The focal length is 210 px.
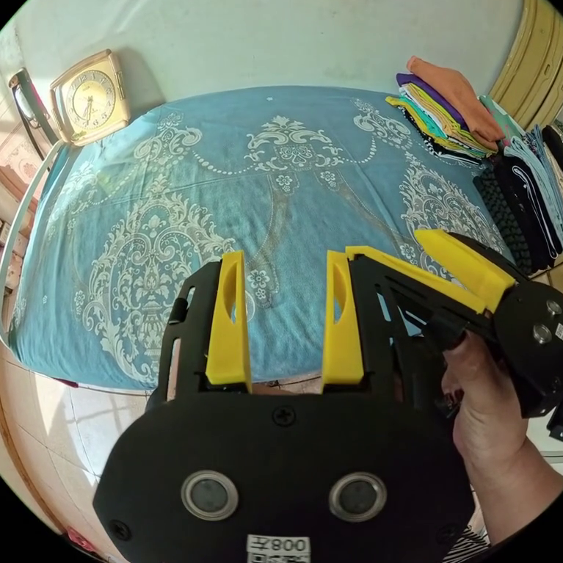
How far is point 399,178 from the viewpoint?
549mm

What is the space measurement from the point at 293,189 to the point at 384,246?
28.5 centimetres

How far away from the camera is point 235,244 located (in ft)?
1.54

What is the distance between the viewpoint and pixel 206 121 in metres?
0.62

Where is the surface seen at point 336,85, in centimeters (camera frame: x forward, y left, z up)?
(74.4, -28.9, 101.7)

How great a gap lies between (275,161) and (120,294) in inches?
22.31

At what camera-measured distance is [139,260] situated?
17.71 inches

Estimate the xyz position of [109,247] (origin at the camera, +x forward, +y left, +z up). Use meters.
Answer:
(0.458, 0.486, 0.085)

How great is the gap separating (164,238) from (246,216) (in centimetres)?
22.1

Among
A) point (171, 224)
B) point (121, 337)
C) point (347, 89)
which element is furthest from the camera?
point (347, 89)

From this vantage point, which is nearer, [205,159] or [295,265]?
[295,265]

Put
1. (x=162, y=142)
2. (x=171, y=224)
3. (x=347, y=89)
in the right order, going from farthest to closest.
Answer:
1. (x=347, y=89)
2. (x=162, y=142)
3. (x=171, y=224)

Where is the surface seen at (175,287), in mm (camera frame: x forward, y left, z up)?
(429, 237, -17)

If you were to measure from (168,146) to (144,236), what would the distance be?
1.257ft

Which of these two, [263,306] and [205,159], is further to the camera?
[205,159]

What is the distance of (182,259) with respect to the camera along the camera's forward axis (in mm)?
454

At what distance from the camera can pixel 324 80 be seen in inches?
28.25

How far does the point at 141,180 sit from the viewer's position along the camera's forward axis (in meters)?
0.53

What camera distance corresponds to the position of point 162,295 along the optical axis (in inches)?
16.64

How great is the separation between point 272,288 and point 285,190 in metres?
0.27

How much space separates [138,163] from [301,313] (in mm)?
746

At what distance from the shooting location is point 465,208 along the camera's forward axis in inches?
20.67

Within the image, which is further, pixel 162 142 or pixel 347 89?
pixel 347 89
